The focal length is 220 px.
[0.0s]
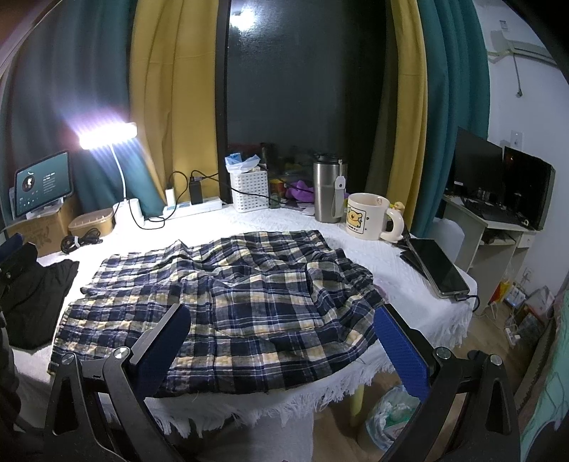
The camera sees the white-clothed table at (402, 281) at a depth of 327 mm.
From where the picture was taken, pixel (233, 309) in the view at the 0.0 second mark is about 235 mm away.
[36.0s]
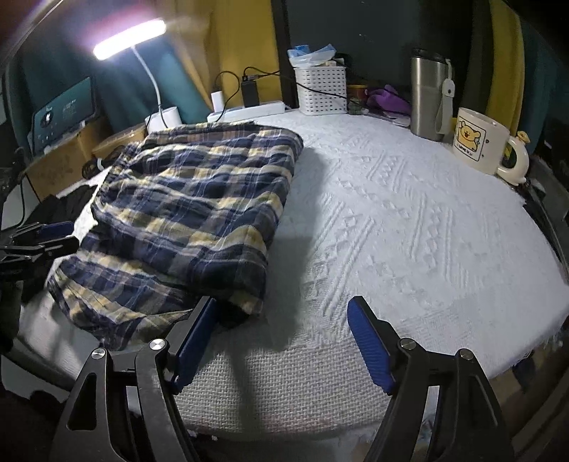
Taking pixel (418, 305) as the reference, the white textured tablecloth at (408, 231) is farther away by 42 mm.
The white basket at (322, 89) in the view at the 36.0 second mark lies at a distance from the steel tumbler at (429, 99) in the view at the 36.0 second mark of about 216 mm.
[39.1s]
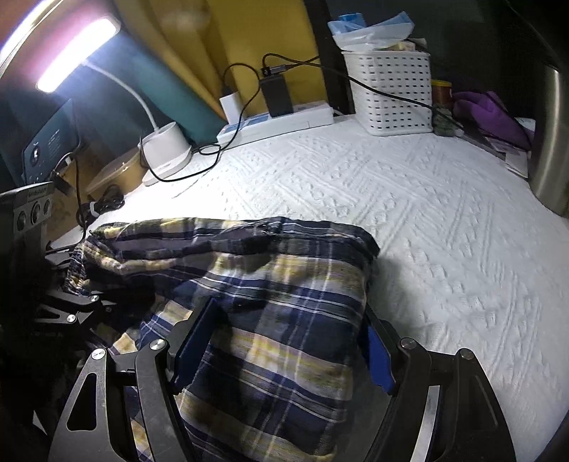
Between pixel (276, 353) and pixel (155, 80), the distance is 382 mm.
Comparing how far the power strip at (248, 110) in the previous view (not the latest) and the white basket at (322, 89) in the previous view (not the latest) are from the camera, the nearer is the white basket.
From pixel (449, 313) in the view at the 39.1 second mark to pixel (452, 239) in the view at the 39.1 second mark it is 57 mm.
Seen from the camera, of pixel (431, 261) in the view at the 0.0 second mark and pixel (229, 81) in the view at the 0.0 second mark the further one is pixel (229, 81) in the view at the 0.0 second mark.
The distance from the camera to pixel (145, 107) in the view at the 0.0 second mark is 419 mm.
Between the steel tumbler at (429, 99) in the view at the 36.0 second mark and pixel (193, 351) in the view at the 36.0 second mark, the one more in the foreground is pixel (193, 351) in the view at the 36.0 second mark.
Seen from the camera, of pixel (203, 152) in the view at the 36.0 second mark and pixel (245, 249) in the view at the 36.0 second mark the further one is pixel (203, 152) in the view at the 36.0 second mark.
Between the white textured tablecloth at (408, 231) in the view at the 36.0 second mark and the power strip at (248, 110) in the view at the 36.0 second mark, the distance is 454 mm.
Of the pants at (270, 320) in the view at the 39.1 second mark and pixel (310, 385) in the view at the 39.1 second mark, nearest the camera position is pixel (310, 385) in the view at the 39.1 second mark.
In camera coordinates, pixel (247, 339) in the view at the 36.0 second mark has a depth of 116 mm.
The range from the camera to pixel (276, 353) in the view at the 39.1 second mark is 84 mm.
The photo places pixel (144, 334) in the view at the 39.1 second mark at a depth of 110 mm.
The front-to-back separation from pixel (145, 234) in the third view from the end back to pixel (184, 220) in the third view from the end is 80 mm.
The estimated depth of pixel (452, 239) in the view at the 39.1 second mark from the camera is 122 mm.
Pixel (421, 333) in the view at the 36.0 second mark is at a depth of 102 mm.
